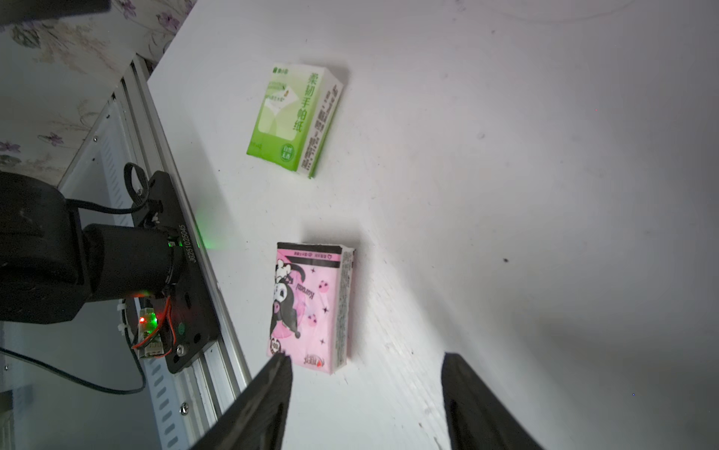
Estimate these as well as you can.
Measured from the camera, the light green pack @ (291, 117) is 7 in away.
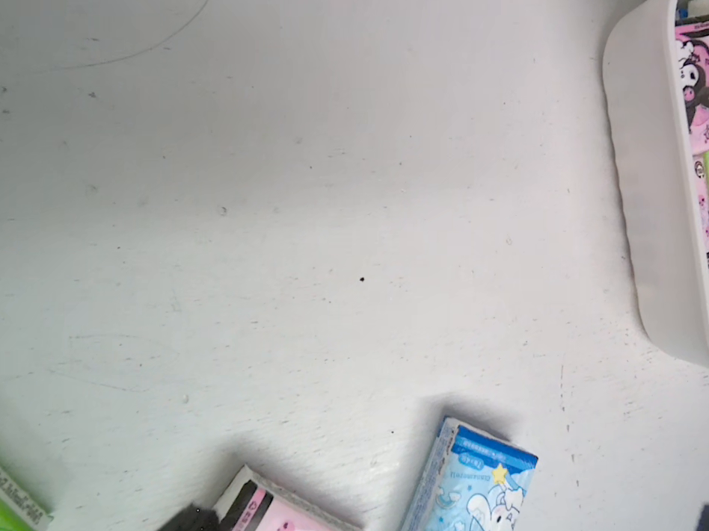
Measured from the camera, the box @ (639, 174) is 11 in away.
